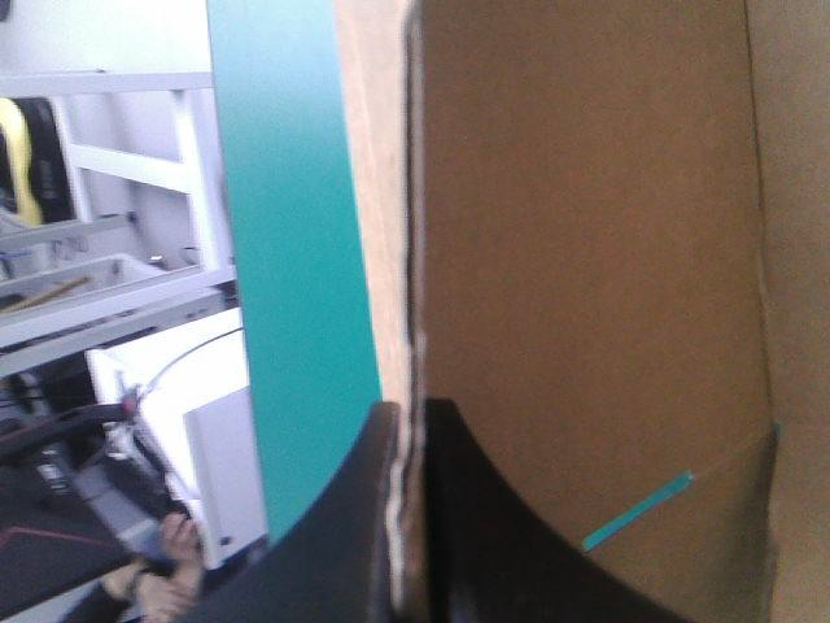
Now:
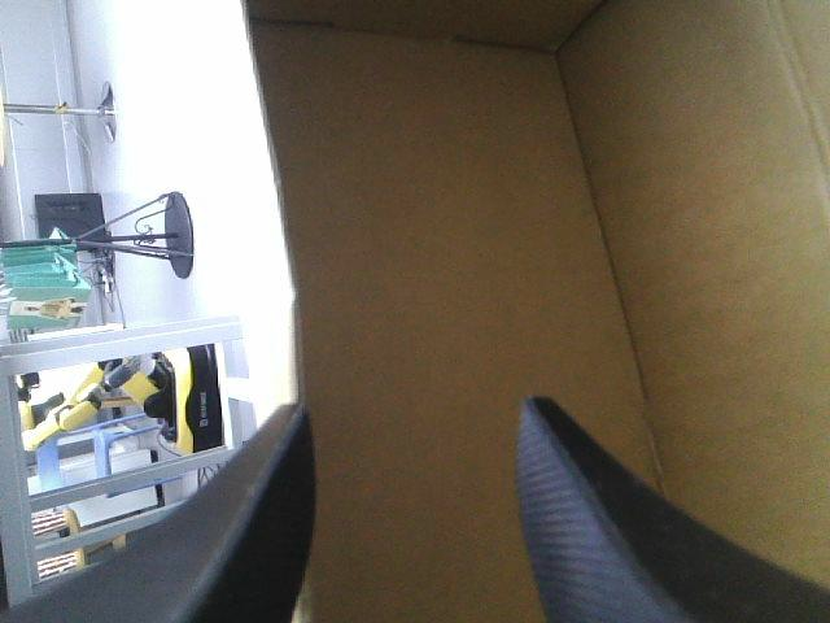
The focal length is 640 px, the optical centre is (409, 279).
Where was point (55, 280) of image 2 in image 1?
out of view
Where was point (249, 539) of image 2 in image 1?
on the gripper
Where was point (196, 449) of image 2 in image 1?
[47, 221]
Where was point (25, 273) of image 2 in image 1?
out of view
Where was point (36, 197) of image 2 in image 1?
out of view
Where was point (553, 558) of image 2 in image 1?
on the gripper
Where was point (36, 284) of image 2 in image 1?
out of view
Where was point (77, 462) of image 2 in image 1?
out of view
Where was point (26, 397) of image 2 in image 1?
out of view
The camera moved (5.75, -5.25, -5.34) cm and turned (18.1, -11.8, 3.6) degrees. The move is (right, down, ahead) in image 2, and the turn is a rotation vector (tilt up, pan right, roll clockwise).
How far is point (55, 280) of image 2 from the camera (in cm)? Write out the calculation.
Match in image 1: out of view, so can't triangulate
Estimated depth ≈ 334.1 cm
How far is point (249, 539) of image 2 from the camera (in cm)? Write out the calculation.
Match in image 1: it moves with the camera, so can't triangulate
Estimated depth ≈ 7.8 cm
